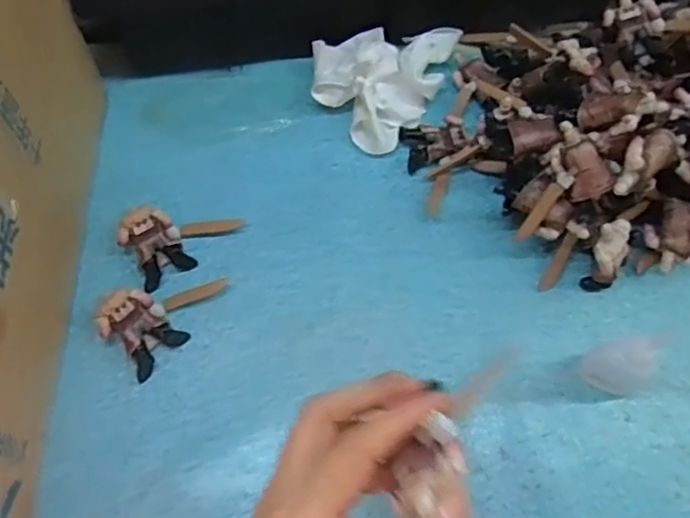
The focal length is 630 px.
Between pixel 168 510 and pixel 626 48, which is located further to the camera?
pixel 626 48

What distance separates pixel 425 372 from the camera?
405 mm

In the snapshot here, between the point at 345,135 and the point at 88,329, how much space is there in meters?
0.223

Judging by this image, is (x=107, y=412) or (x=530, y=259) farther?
(x=530, y=259)

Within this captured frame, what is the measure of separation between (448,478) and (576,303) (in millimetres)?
236

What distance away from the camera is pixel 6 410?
12.97 inches

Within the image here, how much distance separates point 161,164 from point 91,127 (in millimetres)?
56

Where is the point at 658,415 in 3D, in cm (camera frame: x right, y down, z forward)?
(19.0, 9.3, 39.8)

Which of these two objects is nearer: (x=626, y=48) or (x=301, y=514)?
(x=301, y=514)

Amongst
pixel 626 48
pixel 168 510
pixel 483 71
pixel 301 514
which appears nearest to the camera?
pixel 301 514

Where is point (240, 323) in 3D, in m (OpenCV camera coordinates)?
(-0.068, 0.040, 0.416)

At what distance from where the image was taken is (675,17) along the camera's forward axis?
427 mm

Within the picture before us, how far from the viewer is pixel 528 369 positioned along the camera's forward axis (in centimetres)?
41.0

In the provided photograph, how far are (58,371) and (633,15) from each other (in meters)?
0.445

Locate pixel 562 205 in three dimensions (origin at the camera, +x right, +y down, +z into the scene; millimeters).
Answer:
(138, -35, 401)

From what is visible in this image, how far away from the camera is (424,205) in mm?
450

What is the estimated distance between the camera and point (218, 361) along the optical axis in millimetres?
406

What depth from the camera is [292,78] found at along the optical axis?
488mm

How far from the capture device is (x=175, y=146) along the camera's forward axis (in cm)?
46.4

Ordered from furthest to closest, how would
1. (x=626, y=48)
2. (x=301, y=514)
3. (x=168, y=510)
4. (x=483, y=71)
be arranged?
(x=483, y=71) > (x=626, y=48) > (x=168, y=510) > (x=301, y=514)

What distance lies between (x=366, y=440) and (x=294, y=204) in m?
0.238

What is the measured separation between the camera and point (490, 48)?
1.613 ft
